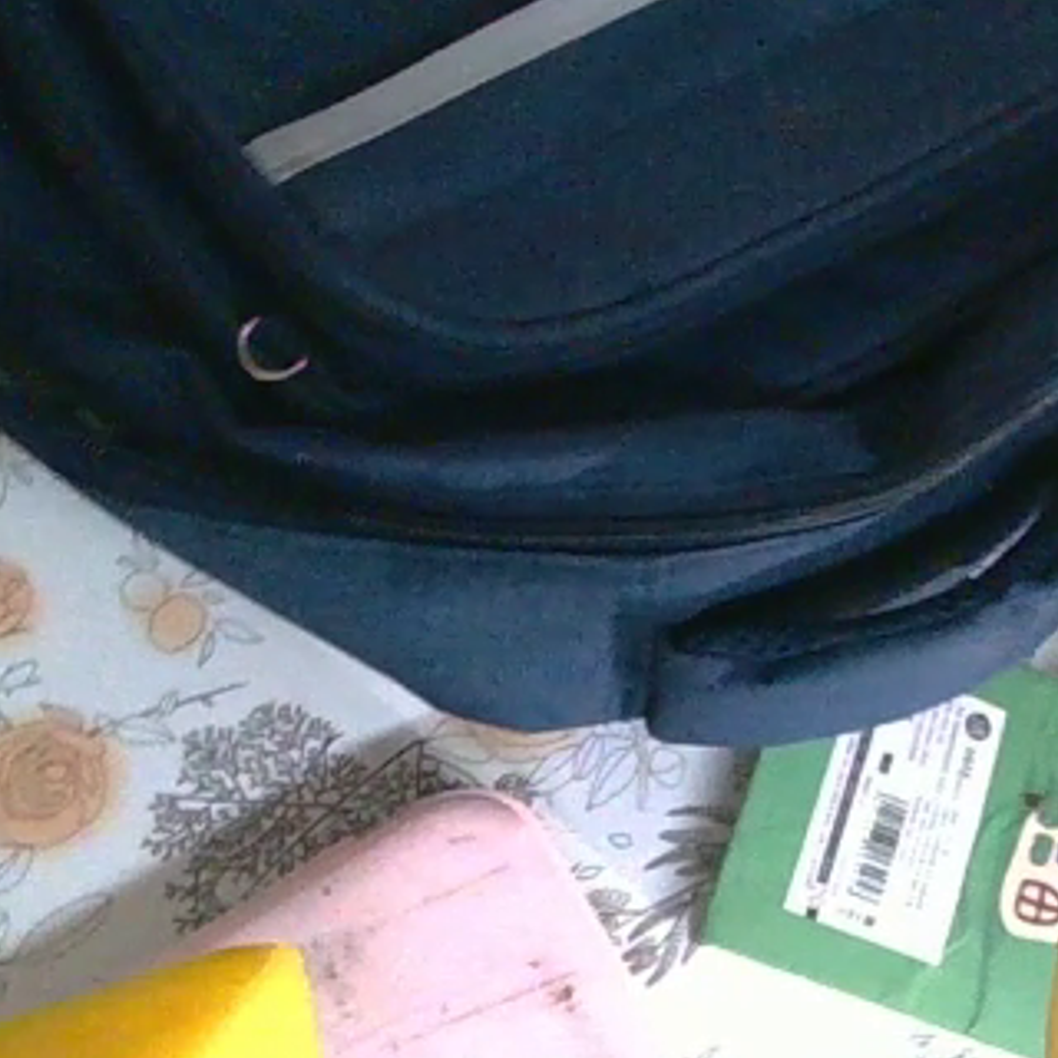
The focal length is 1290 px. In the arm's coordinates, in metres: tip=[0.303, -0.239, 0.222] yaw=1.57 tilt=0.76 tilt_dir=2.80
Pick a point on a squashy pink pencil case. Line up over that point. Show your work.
Squashy pink pencil case: pixel (457, 1023)
Where the gripper would land: (413, 913)
Error right in the picture ≈ 0.009 m
Error up in the picture ≈ -0.021 m
Picture right, in the arm's axes = (cos(yaw), sin(yaw)) = (cos(1.57), sin(1.57)) = (0.001, 1.000)
Picture up, in the arm's axes = (-sin(yaw), cos(yaw)) = (-1.000, 0.001)
Move = error right · picture right + error up · picture up = 0.009 · (0.001, 1.000) + (-0.021) · (-1.000, 0.001) = (0.021, 0.009) m
New position = tip + move = (0.303, -0.239) + (0.021, 0.009) = (0.324, -0.230) m
Distance to move = √(0.021² + 0.009²) = 0.023 m
Lined up to begin with (within 0.02 m)? 0.023 ≥ 0.02, so no
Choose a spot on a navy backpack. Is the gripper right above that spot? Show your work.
Navy backpack: pixel (580, 133)
Where the gripper would land: (413, 913)
Error right in the picture ≈ 0.020 m
Error up in the picture ≈ 0.146 m
Picture right, in the arm's axes = (cos(yaw), sin(yaw)) = (cos(1.57), sin(1.57)) = (0.001, 1.000)
Picture up, in the arm's axes = (-sin(yaw), cos(yaw)) = (-1.000, 0.001)
Move = error right · picture right + error up · picture up = 0.020 · (0.001, 1.000) + 0.146 · (-1.000, 0.001) = (-0.146, 0.020) m
New position = tip + move = (0.303, -0.239) + (-0.146, 0.020) = (0.157, -0.219) m
Distance to move = √((-0.146)² + 0.020²) = 0.147 m
Lined up (within 0.02 m)? 0.147 ≥ 0.02, so no
